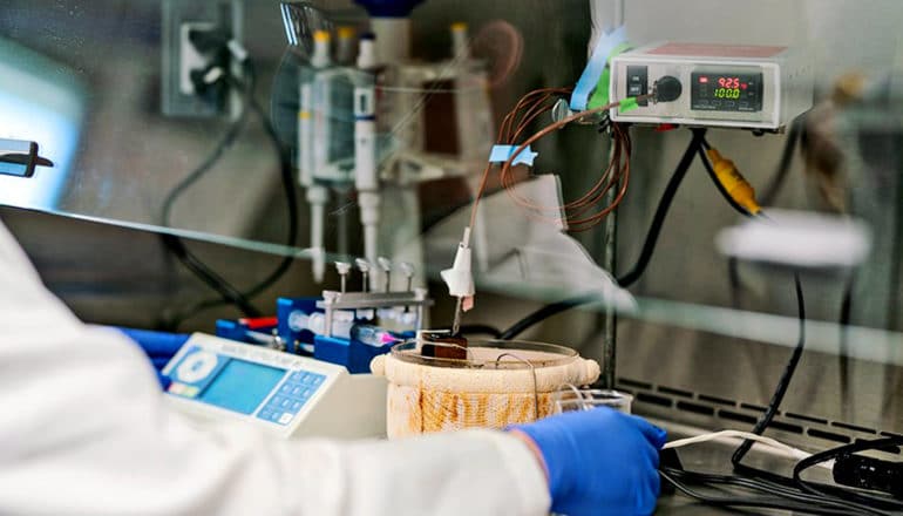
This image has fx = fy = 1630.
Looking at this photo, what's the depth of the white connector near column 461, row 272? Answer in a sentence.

Along the camera's viewing axis, the white connector near column 461, row 272 is 1.44 m out.

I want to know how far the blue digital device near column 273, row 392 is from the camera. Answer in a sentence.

Seen from the camera, the blue digital device near column 273, row 392 lies at a depth of 1.52 m.

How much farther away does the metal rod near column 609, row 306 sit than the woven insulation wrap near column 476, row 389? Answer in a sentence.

The range offset of the metal rod near column 609, row 306 beyond the woven insulation wrap near column 476, row 389 is 0.35 m.

